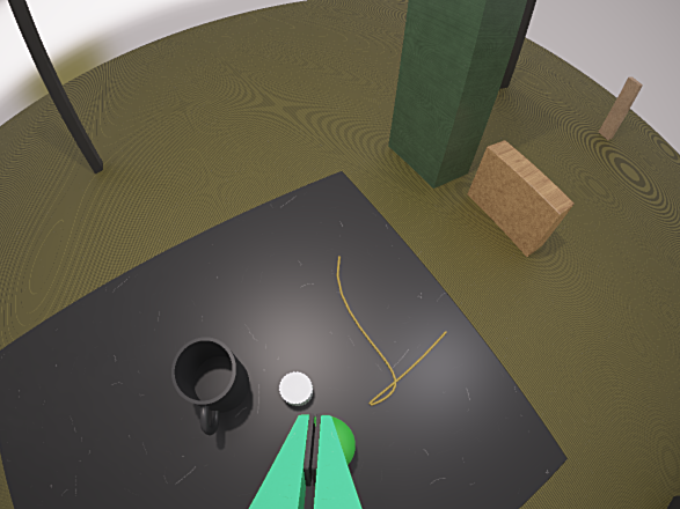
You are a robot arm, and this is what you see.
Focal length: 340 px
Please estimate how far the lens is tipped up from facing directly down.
approximately 34 degrees
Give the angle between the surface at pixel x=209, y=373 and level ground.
approximately 0 degrees
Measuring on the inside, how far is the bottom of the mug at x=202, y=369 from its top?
approximately 59 mm
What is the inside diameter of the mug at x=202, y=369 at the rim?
approximately 69 mm
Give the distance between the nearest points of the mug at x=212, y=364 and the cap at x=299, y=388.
approximately 41 mm
